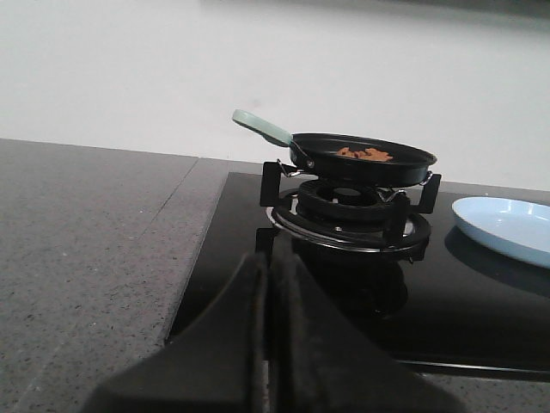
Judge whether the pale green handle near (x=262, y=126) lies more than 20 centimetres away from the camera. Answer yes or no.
Yes.
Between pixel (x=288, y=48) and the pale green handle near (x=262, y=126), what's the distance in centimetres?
35.4
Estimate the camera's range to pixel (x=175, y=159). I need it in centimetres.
71.4
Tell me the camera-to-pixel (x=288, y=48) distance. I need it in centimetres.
69.2
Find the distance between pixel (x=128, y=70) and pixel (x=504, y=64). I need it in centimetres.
62.3
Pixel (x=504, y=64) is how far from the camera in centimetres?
70.6
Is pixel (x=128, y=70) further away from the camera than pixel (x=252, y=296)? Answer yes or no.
Yes.
